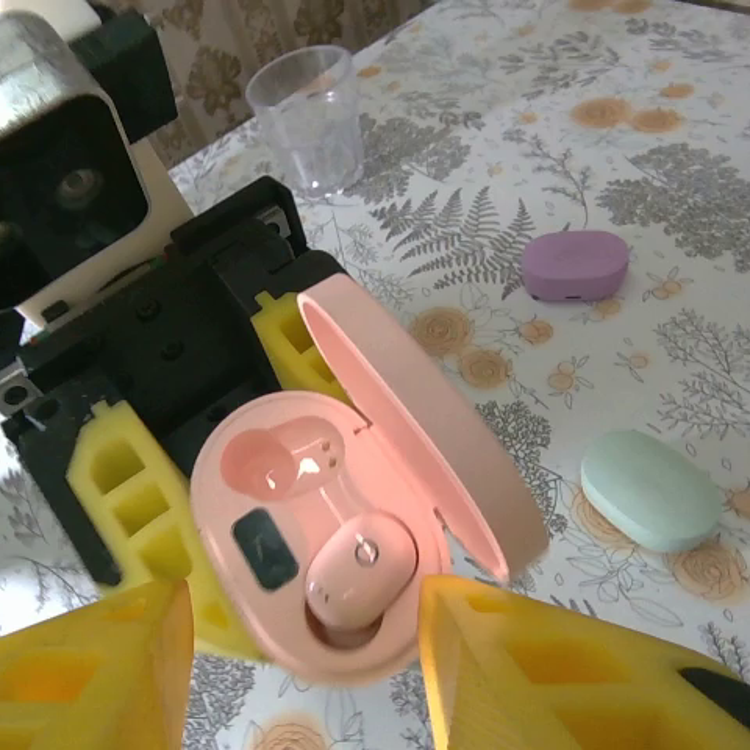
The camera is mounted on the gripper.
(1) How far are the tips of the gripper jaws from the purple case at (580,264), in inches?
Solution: 12.7 inches
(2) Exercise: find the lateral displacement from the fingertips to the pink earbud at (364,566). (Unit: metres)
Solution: right: 0.010 metres
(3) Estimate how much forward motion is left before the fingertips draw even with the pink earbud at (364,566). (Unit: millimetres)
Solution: 11 millimetres
